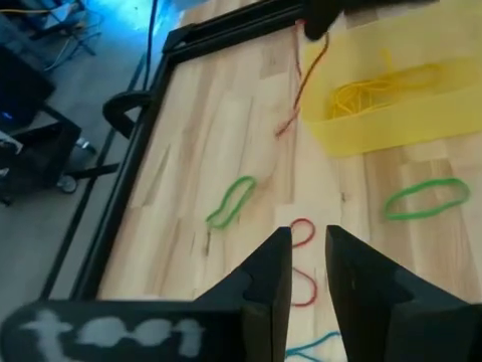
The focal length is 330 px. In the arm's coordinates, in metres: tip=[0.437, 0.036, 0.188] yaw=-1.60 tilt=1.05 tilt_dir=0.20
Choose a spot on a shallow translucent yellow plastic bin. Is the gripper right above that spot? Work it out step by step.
Shallow translucent yellow plastic bin: at (452, 31)
Where the gripper would land: (385, 349)
Offset right in the picture: about 0.132 m
Offset up in the picture: about 0.283 m
Picture right, in the arm's axes = (cos(yaw), sin(yaw)) = (cos(-1.60), sin(-1.60)) = (-0.029, -1.000)
Picture up, in the arm's axes = (-sin(yaw), cos(yaw)) = (1.000, -0.029)
Move = offset right * picture right + offset up * picture up = 0.132 * (-0.029, -1.000) + 0.283 * (1.000, -0.029) = (0.279, -0.140) m
Goal = tip + move = (0.437, 0.036) + (0.279, -0.140) = (0.716, -0.104) m
Length of the move = sqrt(0.279^2 + (-0.140)^2) = 0.312 m
Lined up (within 0.02 m)? 0.312 >= 0.02, so no
